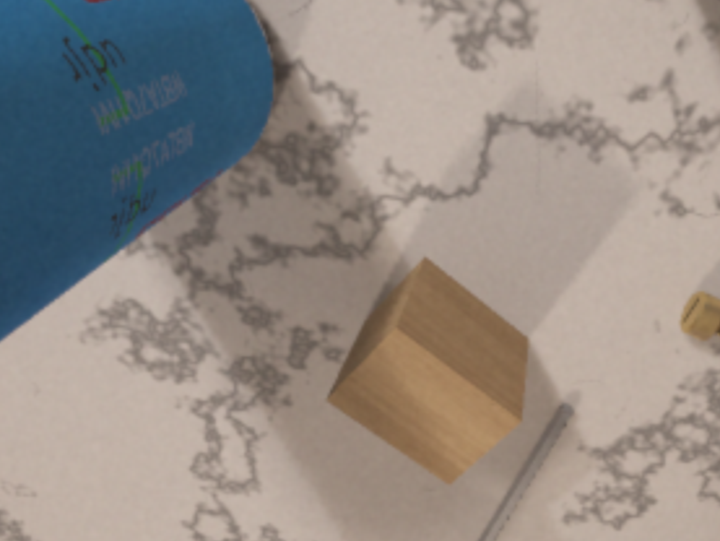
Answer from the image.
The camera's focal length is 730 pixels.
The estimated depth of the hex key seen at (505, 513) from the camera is 8.3 inches.
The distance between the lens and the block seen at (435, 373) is 6.2 inches.
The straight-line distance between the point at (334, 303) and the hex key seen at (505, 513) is 3.2 inches.
